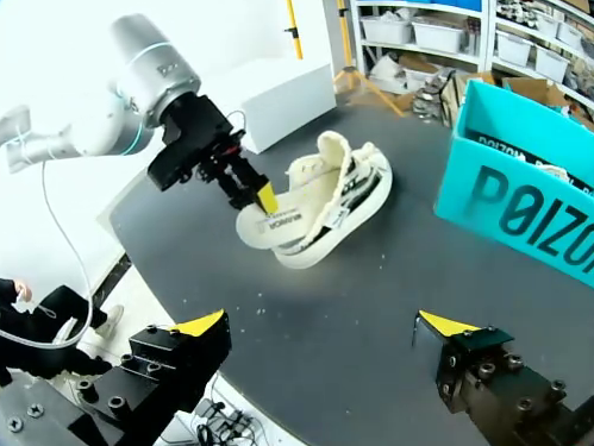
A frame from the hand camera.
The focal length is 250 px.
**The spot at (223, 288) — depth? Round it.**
about 0.38 m

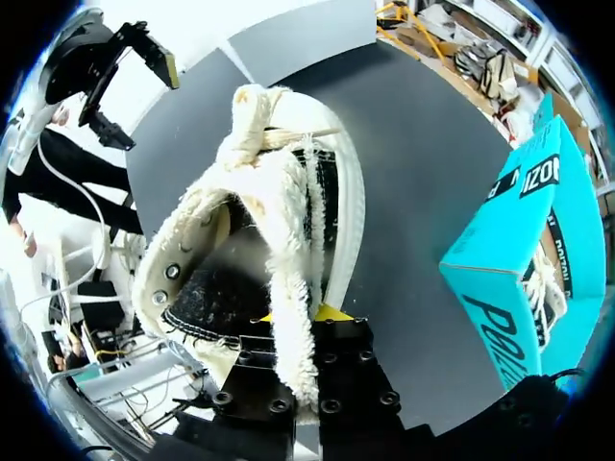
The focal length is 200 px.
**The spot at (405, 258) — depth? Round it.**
about 0.24 m

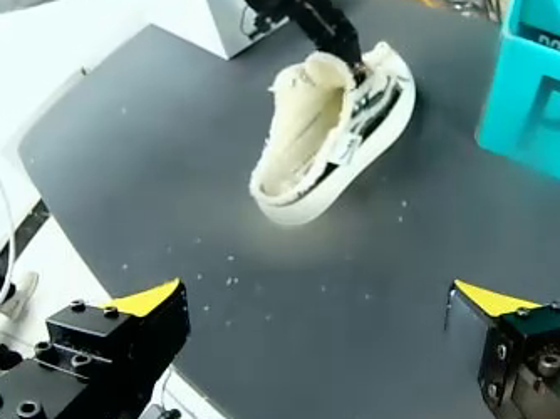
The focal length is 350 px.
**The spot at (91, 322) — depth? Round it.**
about 0.07 m

